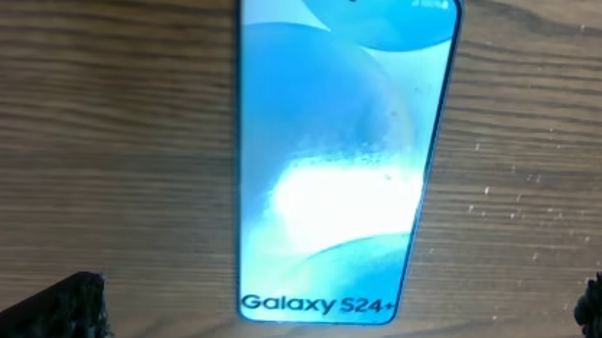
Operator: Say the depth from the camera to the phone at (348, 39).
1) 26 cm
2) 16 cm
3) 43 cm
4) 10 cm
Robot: 2)
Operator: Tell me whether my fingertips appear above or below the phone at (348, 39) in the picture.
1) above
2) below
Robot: 2)
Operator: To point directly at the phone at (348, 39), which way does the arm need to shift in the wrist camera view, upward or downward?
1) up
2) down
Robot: 1)
